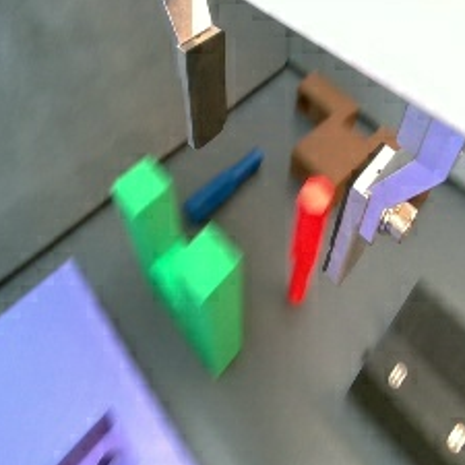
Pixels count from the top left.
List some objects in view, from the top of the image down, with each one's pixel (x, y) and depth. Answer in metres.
- purple plastic part: [437, 147]; 0.085 m
- brown block: [333, 149]; 0.347 m
- green block: [143, 195]; 0.224 m
- red peg: [315, 201]; 0.221 m
- green block: [199, 282]; 0.193 m

